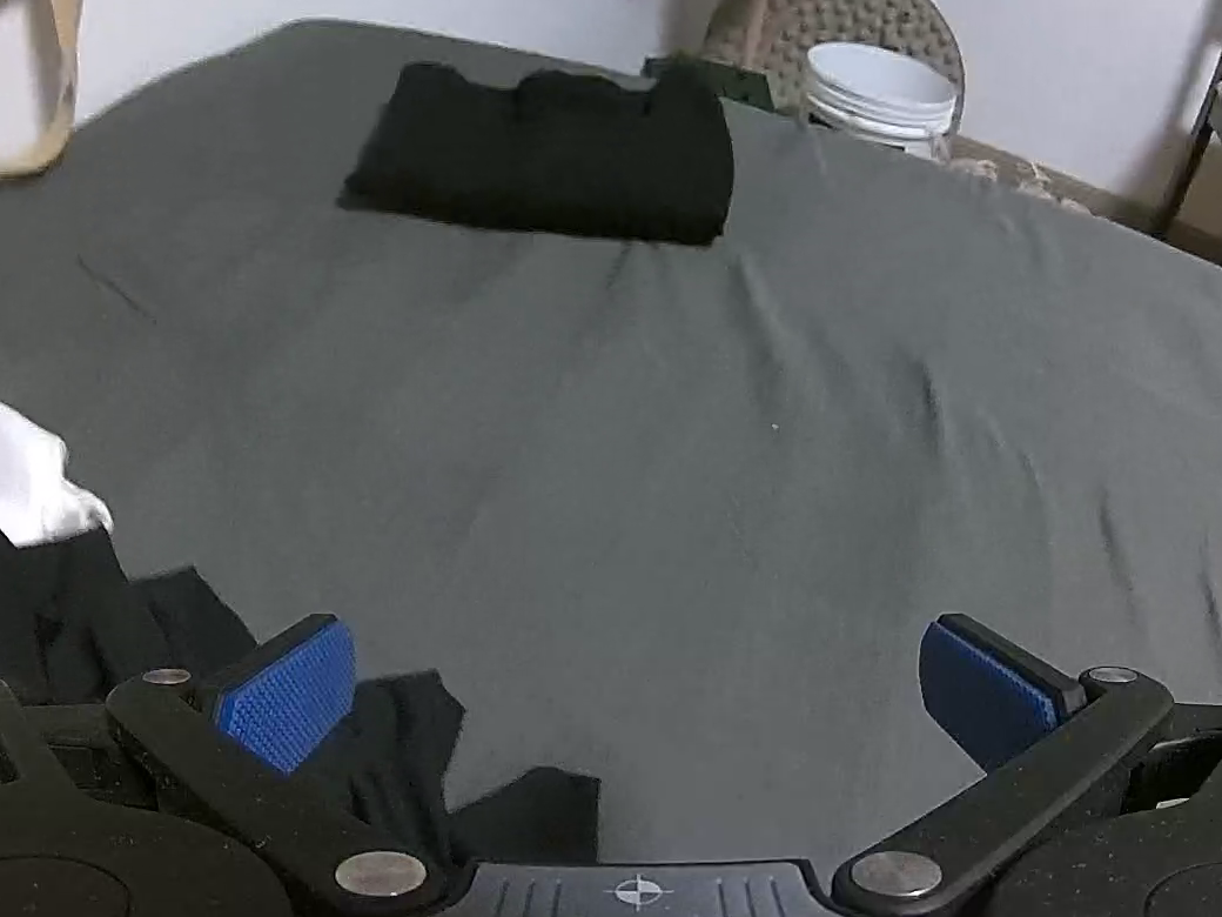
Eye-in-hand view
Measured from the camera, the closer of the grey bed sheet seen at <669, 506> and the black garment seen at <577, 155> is the grey bed sheet.
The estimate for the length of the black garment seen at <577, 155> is twenty centimetres.
